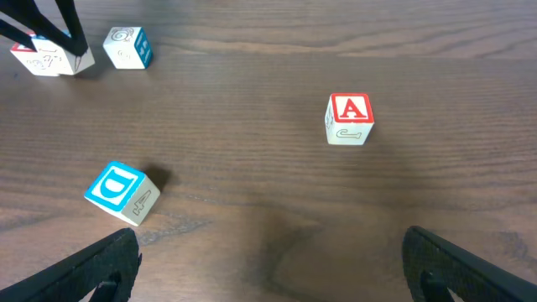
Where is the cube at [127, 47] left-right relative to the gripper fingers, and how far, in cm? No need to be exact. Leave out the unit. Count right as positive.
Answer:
-13
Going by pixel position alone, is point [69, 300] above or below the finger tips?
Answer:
Below
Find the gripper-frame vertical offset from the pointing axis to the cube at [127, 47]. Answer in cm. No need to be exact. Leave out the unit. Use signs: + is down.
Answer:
-5
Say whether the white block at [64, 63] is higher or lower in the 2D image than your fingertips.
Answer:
Higher
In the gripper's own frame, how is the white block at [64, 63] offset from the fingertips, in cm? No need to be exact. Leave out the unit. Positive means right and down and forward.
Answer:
-19, -4, 19
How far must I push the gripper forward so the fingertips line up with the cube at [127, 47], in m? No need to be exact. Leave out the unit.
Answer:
0.20
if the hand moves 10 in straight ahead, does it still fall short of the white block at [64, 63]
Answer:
No
